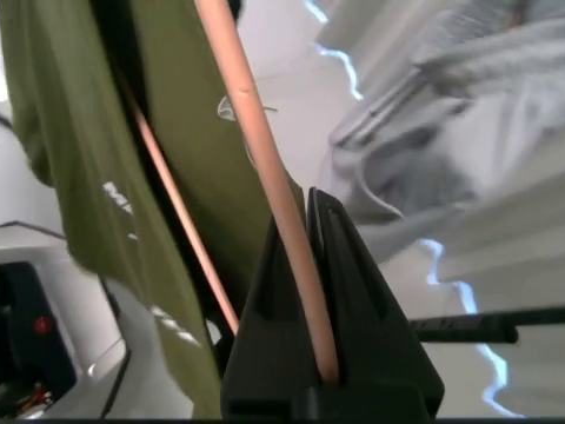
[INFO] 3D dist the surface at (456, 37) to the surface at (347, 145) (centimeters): 20.4
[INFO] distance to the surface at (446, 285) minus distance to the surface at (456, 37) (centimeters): 98.2
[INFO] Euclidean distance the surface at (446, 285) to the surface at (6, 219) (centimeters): 137.5
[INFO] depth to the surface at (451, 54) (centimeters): 36.4
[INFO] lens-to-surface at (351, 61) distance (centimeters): 150.5
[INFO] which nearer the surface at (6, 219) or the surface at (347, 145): surface at (347, 145)
